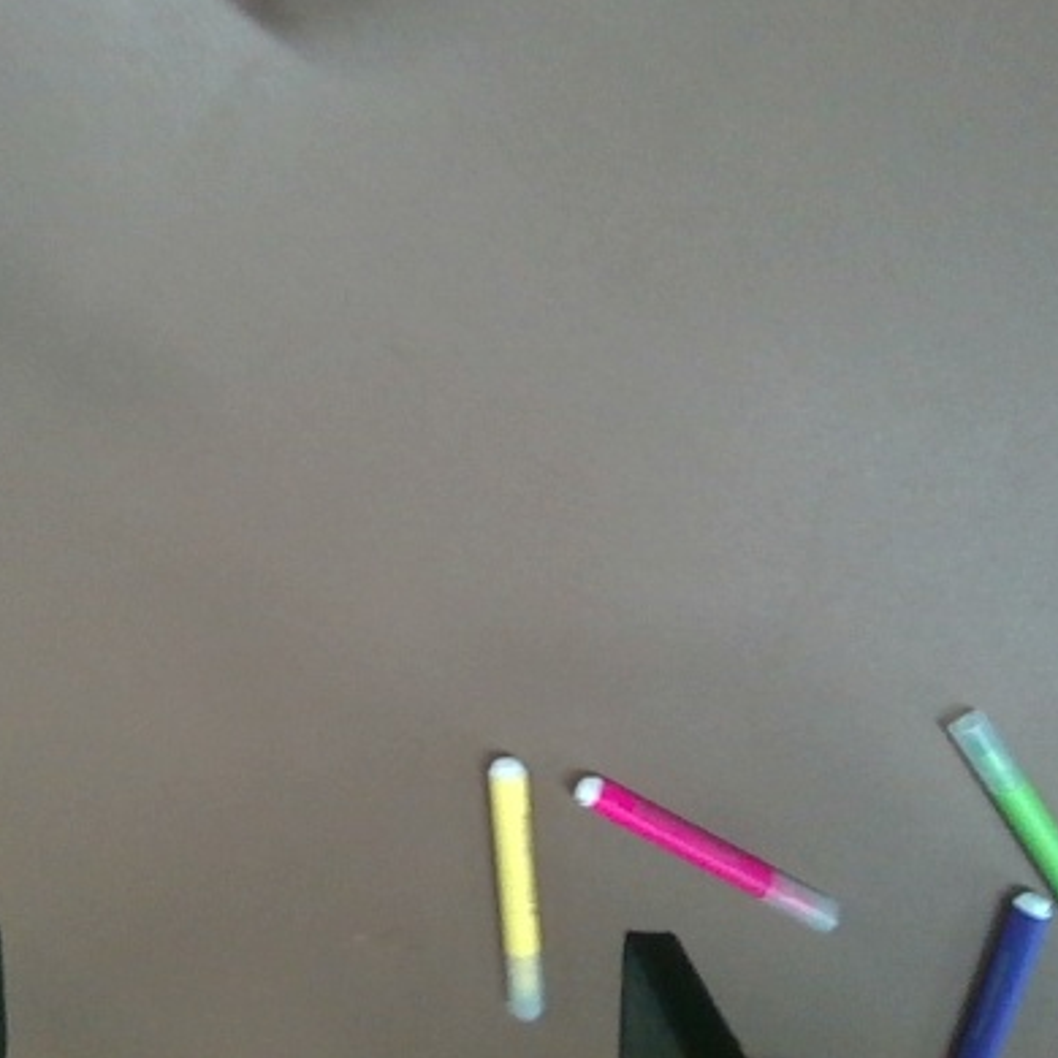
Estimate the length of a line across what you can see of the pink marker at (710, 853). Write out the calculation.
Physical size ≈ 13.7 cm
Opposite edges: (578, 783), (837, 920)
Size in the image = √((837 - 578)² + (920 - 783)²) = 293 px
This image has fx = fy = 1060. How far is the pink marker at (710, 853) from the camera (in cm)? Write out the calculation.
Depth = focal length · physical size / size in the image = 1060 · 13.7 / 293 = 49.6 cm
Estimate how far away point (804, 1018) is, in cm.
49.6
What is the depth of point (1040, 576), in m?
0.44
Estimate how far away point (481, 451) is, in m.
0.44
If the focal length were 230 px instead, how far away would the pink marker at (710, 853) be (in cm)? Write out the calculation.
Depth = focal length · physical size / size in the image = 230 · 13.7 / 293 = 10.8 cm
